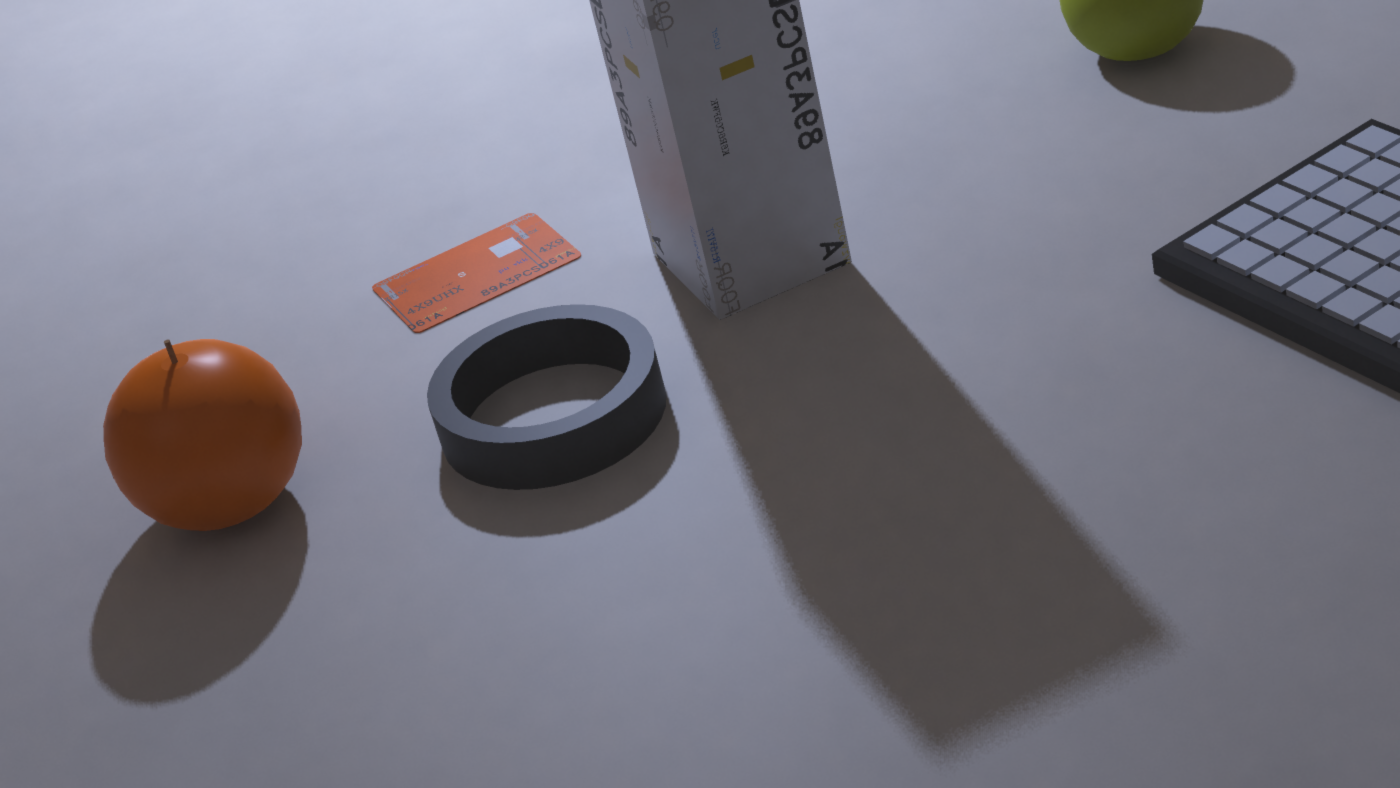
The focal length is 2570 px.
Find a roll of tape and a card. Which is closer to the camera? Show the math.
Roll of tape: pixel (560, 439), depth ≈ 102.1 cm
Card: pixel (475, 272), depth ≈ 117.9 cm
Compare the depths: 102.1 < 117.9
Closer to the camera: roll of tape
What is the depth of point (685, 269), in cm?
112.3
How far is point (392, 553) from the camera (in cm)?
101.8
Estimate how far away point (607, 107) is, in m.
1.284
